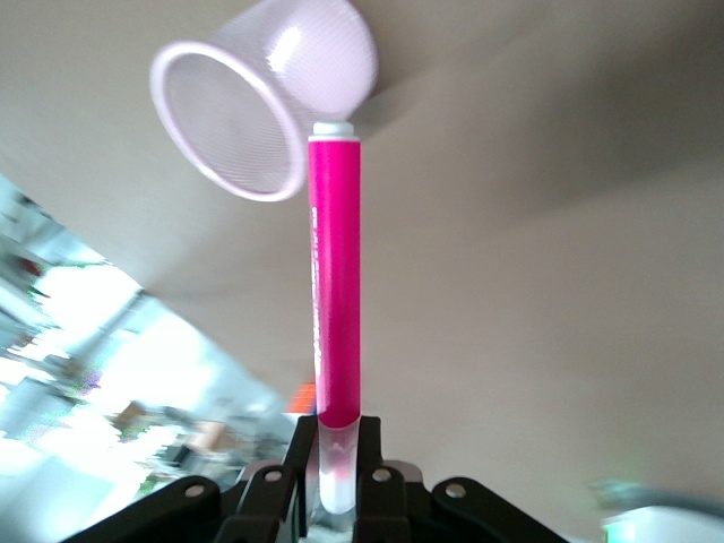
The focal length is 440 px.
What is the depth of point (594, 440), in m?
0.469
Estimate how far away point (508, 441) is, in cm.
56.6
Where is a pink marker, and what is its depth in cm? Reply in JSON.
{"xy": [333, 144], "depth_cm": 12.0}
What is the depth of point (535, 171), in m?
0.269
